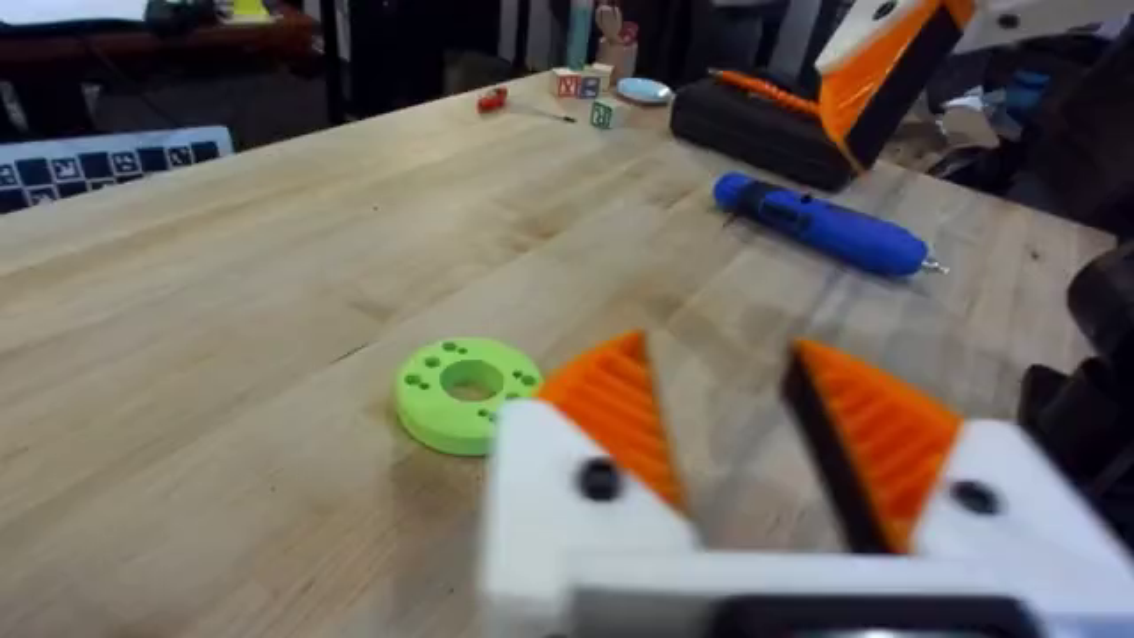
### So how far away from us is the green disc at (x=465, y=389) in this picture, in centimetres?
40.4 centimeters

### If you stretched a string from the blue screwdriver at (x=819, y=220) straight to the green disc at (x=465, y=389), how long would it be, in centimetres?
39.1 centimeters

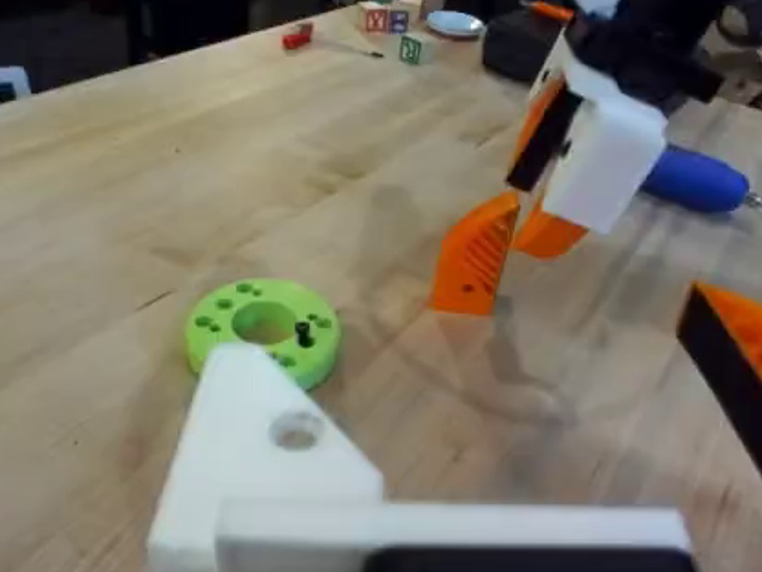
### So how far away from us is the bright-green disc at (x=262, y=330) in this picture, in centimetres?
40.4 centimeters

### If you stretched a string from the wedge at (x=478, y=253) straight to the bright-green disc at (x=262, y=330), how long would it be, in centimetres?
14.2 centimeters

